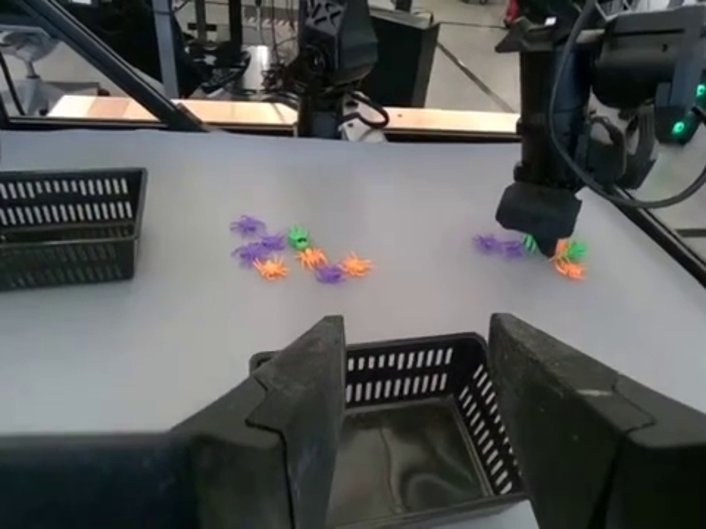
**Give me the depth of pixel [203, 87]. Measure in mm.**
I'd estimate 2043 millimeters.

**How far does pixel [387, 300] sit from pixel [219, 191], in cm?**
Roughly 22 centimeters in a straight line.

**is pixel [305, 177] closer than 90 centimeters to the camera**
Yep.

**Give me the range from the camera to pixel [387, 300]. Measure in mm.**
The depth is 392 millimeters.

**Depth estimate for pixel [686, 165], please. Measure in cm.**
It's roughly 283 centimeters from the lens.

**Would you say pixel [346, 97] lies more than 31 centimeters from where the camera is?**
Yep.

